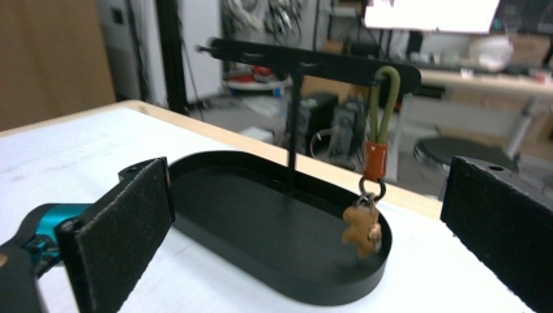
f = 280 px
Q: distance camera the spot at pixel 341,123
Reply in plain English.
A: The spot at pixel 341,123 has a depth from the camera of 1.77m.
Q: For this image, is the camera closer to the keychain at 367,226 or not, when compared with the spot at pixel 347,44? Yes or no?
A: yes
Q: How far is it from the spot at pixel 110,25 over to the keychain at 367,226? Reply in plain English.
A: The straight-line distance between the spot at pixel 110,25 and the keychain at 367,226 is 2.35m.
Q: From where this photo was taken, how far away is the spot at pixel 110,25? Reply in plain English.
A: From where the picture was taken, the spot at pixel 110,25 is about 1.99m away.
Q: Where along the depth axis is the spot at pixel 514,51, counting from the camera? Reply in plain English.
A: The range from the camera to the spot at pixel 514,51 is 1.50m.
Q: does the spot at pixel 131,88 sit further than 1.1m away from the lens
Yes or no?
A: yes
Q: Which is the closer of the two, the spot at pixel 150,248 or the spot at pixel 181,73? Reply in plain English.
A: Of the spot at pixel 150,248 and the spot at pixel 181,73, the camera is closer to the spot at pixel 150,248.
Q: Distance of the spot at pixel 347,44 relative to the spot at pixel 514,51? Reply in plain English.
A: The distance separating the spot at pixel 514,51 and the spot at pixel 347,44 is roughly 1.83m.
